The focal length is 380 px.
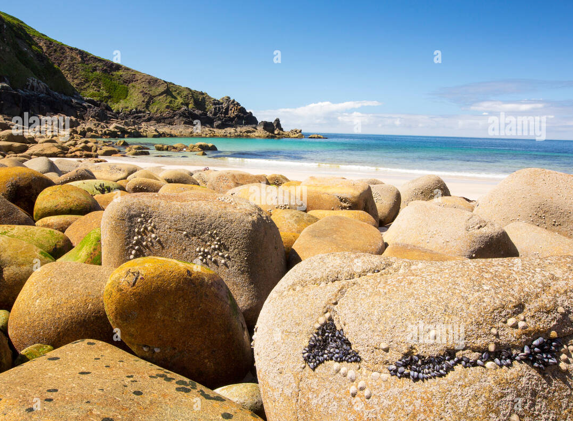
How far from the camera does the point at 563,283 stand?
1.86 metres

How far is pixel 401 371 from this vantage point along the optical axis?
176 centimetres

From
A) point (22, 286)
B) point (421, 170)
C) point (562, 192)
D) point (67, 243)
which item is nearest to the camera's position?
point (22, 286)

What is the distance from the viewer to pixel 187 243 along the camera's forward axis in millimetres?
3422

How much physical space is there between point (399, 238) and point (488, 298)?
307cm

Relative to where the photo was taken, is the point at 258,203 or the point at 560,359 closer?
the point at 560,359

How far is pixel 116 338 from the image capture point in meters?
2.63

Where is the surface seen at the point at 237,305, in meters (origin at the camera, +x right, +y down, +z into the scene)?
(-0.40, 0.76, 2.98)

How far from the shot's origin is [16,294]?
3.28m

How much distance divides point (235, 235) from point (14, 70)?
212 feet

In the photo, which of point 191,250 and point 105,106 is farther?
point 105,106

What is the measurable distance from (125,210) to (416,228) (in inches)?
134

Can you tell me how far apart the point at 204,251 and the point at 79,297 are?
1053 mm

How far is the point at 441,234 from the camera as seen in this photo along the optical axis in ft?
14.8

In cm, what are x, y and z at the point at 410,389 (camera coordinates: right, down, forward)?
(57, 83, 174)

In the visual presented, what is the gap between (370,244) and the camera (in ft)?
14.4

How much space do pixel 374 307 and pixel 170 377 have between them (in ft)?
4.34

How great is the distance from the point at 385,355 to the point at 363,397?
223 millimetres

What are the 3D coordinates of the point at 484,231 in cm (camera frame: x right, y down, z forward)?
(227, 25, 438)

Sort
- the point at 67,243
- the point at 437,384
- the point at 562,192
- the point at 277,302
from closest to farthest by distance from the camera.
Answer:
1. the point at 437,384
2. the point at 277,302
3. the point at 67,243
4. the point at 562,192

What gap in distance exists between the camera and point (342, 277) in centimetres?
220

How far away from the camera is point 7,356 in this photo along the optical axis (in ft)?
7.77

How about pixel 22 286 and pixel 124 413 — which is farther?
pixel 22 286
